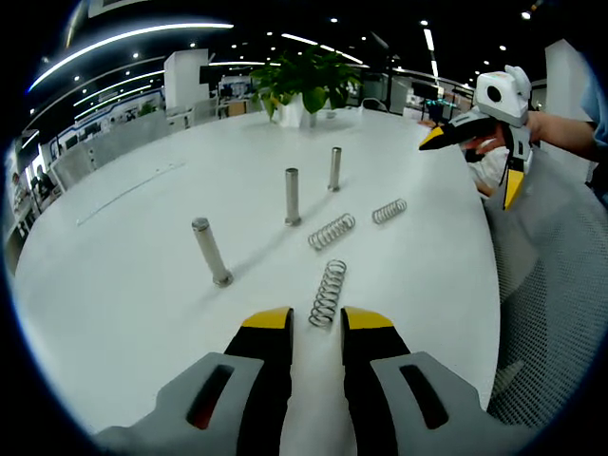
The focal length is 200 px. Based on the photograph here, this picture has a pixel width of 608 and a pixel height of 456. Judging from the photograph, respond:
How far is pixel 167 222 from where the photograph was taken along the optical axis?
206 mm

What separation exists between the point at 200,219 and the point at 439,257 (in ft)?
0.689

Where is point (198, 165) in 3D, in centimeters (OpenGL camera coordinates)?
(-23.7, 11.7, -35.9)

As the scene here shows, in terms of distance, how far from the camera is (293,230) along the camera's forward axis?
202 millimetres

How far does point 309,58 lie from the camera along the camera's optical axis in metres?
0.455

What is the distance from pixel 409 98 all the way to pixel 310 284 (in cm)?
592.3

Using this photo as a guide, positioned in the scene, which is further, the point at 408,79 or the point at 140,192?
the point at 408,79

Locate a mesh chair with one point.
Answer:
(560, 314)

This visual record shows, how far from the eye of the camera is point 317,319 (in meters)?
0.126

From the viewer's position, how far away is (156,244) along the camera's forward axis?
17.4 cm

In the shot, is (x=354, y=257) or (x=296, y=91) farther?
(x=296, y=91)

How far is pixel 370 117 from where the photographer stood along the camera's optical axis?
1020 millimetres

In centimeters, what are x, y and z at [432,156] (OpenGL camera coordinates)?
(34.0, 18.5, -47.3)

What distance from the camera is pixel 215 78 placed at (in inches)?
112.63

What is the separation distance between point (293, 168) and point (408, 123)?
1162mm

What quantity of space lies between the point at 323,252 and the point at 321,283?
0.035 metres

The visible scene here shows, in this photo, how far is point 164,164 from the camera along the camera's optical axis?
38.6cm

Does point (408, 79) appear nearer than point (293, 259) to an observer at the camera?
No
